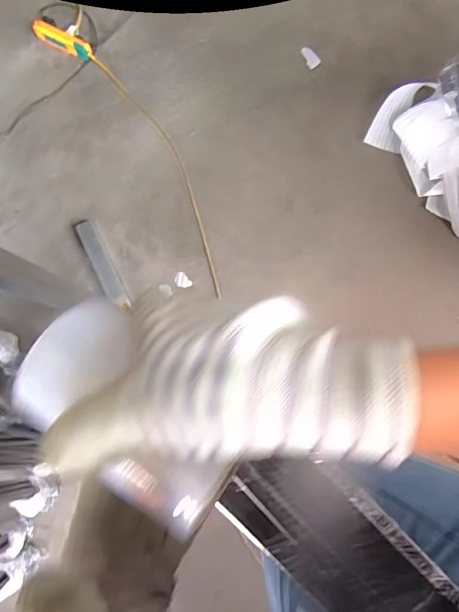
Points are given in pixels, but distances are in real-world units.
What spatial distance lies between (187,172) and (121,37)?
0.463m

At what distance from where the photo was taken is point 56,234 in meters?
1.179

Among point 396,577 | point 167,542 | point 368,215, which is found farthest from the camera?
point 368,215

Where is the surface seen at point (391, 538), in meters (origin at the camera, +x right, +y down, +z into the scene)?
(0.106, 0.152, 0.265)

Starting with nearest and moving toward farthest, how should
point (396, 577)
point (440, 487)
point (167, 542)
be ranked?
point (167, 542) < point (396, 577) < point (440, 487)

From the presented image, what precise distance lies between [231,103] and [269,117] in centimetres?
12.0

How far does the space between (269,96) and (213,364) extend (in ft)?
4.186

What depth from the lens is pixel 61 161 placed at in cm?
120.6

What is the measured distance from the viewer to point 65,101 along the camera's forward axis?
1.230m

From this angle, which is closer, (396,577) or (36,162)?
(396,577)

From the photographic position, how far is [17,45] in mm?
1238

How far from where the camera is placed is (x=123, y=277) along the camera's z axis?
3.764 ft

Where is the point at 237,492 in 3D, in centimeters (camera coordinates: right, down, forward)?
(0.5, 12.3, 26.8)

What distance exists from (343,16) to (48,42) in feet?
2.962

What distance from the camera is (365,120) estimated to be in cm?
122.2

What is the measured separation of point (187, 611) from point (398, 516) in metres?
0.971

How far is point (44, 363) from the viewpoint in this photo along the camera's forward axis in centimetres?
18.9

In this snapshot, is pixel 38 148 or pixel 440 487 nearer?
pixel 440 487

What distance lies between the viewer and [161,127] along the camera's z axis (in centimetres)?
121.1

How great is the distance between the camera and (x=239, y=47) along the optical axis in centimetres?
125.5

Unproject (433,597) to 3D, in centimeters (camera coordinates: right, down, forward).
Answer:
(13.0, 18.5, 25.8)

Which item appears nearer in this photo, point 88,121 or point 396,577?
point 396,577

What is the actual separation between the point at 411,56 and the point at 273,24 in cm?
42.9
